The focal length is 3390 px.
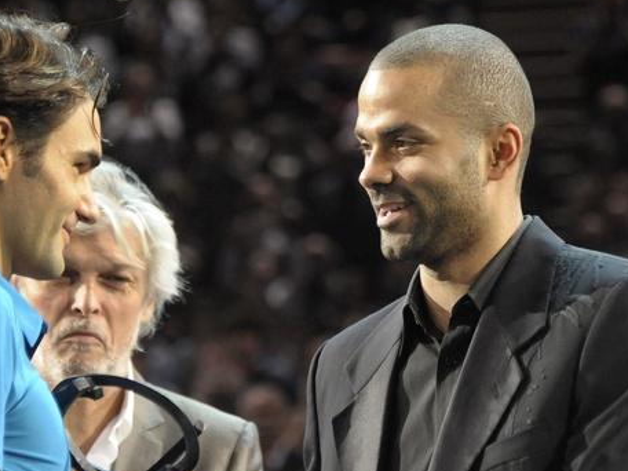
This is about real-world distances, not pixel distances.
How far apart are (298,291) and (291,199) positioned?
168 cm

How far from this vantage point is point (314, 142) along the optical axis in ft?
77.0

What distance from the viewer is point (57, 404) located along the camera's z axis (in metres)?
5.22

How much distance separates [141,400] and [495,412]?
248 centimetres

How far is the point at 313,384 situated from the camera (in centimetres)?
629

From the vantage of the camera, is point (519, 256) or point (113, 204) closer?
point (519, 256)

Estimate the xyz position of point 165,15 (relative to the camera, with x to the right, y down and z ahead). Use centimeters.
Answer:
(-114, -169, 2618)

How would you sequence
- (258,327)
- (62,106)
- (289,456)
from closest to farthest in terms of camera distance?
(62,106) < (289,456) < (258,327)

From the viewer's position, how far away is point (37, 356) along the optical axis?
7563 mm

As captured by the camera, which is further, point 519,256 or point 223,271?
point 223,271

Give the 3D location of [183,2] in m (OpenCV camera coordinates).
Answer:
(-1.00, -1.79, 26.06)

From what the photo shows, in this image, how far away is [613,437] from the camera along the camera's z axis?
5197 millimetres

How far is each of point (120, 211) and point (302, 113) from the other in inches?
680

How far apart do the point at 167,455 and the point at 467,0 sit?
834 inches

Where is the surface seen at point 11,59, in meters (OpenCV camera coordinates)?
(-0.44, -0.26, 4.99)

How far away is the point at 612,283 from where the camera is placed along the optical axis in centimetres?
549

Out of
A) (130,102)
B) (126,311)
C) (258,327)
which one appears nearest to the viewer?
(126,311)

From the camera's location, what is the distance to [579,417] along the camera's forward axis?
17.5 ft

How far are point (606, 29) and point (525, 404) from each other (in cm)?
1851

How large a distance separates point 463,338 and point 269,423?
11030 millimetres

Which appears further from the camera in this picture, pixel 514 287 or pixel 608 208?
pixel 608 208

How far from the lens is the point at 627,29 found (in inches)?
924

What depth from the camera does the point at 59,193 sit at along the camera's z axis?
5.09m
